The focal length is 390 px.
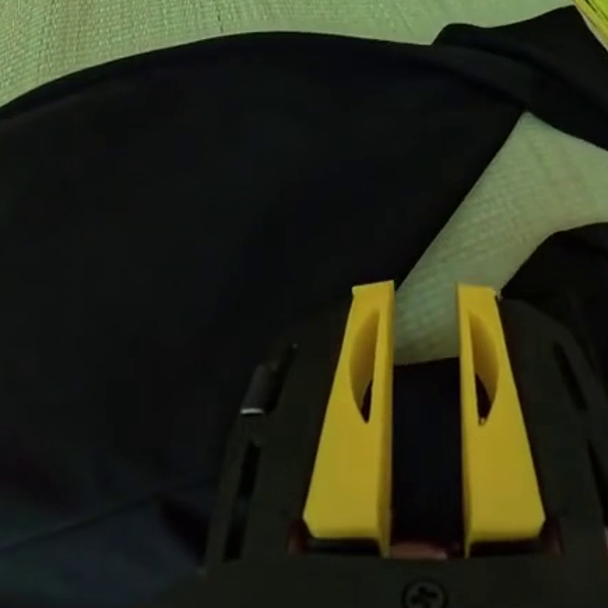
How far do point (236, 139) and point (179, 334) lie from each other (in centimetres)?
13.2

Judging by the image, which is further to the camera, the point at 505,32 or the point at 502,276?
the point at 505,32

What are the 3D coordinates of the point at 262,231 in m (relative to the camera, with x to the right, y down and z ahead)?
(-0.027, -0.044, 0.243)

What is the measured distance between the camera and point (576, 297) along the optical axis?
267 millimetres

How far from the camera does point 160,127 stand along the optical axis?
247 mm

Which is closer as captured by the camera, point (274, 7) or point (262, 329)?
point (262, 329)

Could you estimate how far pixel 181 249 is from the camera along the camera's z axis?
0.230 meters

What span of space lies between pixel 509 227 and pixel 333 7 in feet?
0.881

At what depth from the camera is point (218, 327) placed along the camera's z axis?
0.224 metres

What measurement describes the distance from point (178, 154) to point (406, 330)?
18.7 centimetres

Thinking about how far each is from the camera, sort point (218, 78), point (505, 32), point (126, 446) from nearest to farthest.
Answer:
point (126, 446) → point (218, 78) → point (505, 32)

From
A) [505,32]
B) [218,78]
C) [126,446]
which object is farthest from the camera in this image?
[505,32]

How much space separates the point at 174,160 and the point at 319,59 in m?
0.144

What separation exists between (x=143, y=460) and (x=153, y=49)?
28.7 centimetres

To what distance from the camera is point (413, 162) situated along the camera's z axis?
0.910 ft

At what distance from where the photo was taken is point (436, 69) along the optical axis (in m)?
0.300

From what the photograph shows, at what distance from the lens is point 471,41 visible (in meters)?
0.321

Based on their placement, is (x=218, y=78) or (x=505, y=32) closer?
(x=218, y=78)

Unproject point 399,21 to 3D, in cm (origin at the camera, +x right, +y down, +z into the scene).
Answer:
(7.6, -28.4, 32.7)

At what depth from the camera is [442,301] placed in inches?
10.13

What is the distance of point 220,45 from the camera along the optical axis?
0.906 feet

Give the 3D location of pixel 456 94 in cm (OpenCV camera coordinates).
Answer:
(12.6, -19.0, 30.2)

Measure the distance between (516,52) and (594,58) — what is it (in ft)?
0.577
